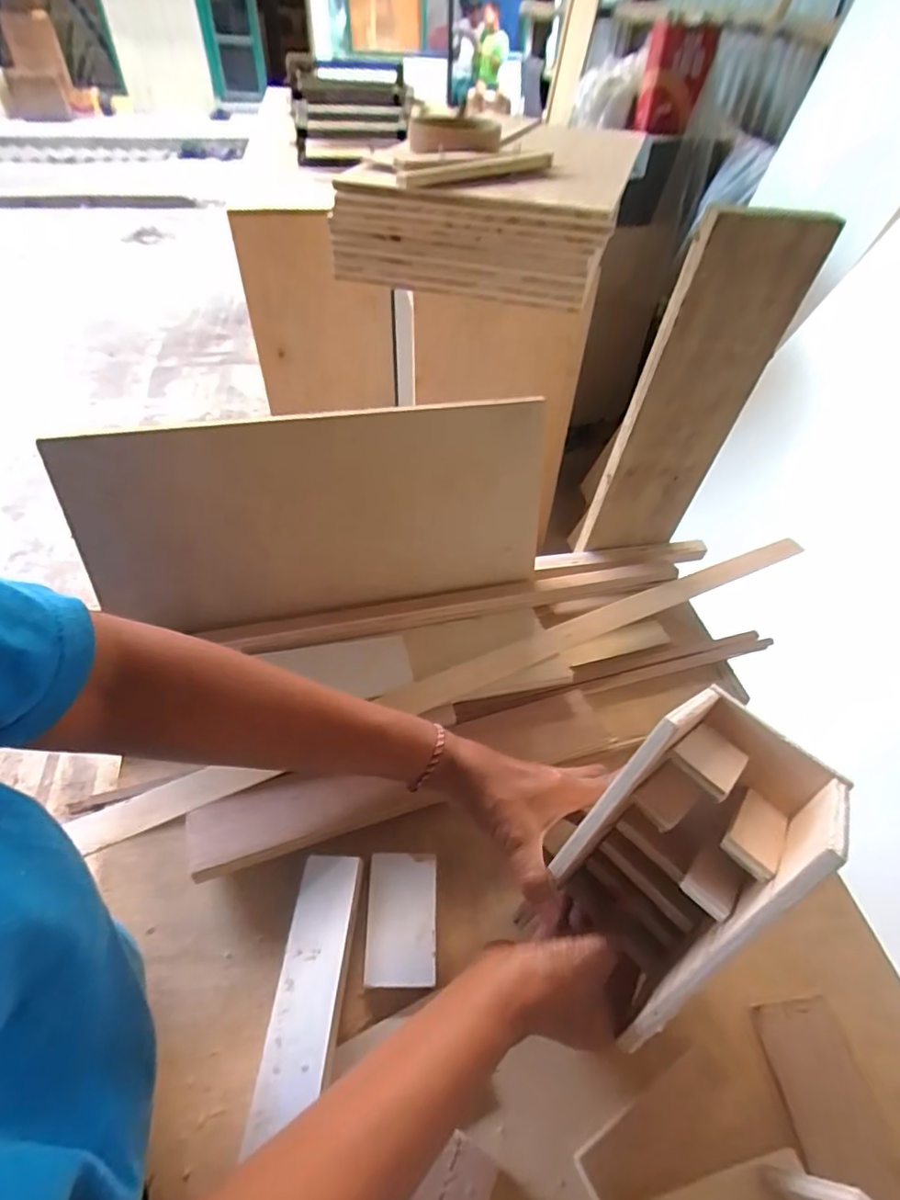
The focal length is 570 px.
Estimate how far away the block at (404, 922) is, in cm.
38.6
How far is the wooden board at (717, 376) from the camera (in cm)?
49.9
